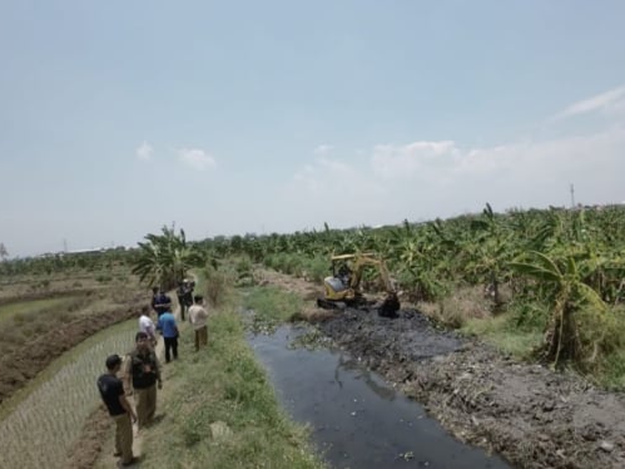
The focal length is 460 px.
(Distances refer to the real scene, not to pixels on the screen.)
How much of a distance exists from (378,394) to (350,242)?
15750 millimetres

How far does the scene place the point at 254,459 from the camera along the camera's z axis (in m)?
7.02

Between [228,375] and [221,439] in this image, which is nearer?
[221,439]

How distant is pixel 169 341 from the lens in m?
13.0

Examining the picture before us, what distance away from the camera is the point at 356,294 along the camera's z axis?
19427 millimetres

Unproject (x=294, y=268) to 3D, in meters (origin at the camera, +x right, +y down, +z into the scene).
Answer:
(-1.25, 2.59, 34.97)

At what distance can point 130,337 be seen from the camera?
728 inches

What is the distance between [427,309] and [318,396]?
22.1ft

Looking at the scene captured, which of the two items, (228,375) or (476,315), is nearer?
(228,375)

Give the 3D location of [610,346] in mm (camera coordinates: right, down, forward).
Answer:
(6347, 2392, 9399)

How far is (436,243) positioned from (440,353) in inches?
334

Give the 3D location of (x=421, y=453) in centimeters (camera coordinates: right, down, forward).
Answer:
(197, 394, 823)

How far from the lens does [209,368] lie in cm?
1143

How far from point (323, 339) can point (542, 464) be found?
10122mm

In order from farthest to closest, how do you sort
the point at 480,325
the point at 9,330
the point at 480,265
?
the point at 9,330, the point at 480,265, the point at 480,325

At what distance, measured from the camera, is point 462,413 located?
9192 mm

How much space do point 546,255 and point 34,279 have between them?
57170 millimetres

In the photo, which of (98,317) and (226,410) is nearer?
(226,410)

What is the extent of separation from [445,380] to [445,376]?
0.42 feet

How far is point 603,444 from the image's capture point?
6742 mm

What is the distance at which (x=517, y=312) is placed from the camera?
12930mm

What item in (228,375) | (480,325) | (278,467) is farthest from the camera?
(480,325)

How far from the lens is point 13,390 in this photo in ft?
45.1
